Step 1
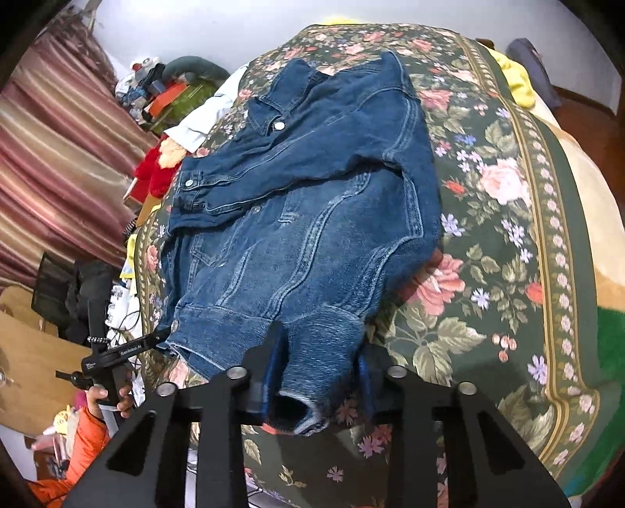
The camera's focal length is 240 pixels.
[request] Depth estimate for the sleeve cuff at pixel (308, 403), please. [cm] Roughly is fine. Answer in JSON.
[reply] {"result_cm": 8}
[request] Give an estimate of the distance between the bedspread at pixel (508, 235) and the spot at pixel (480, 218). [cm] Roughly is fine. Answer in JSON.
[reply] {"result_cm": 3}
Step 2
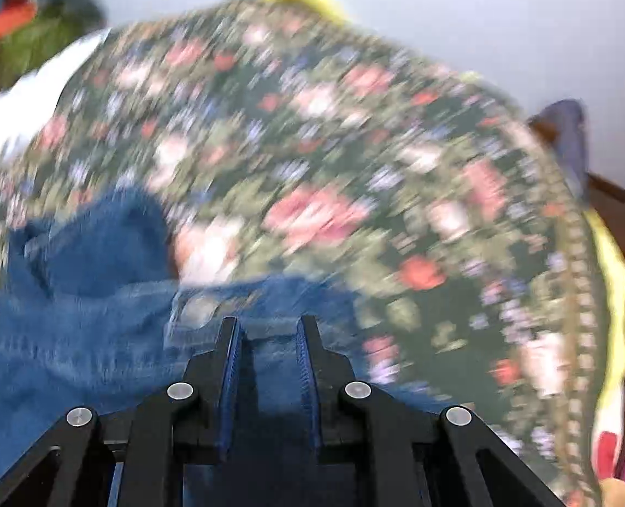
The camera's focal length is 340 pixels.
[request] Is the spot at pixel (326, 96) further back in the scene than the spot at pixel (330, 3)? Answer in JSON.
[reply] {"result": false}
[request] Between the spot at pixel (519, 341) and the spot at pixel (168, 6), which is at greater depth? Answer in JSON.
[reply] {"result": "spot at pixel (168, 6)"}
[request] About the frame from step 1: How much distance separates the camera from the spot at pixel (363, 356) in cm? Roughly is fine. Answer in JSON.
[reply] {"result_cm": 9}
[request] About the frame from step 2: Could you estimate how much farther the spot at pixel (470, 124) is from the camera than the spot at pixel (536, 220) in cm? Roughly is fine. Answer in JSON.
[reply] {"result_cm": 6}
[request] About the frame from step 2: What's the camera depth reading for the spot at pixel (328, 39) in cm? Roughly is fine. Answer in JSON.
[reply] {"result_cm": 42}
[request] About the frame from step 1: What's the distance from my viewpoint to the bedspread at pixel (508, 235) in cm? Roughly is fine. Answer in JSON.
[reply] {"result_cm": 15}
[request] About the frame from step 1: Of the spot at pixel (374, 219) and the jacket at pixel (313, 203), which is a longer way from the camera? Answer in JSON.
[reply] {"result": "jacket at pixel (313, 203)"}
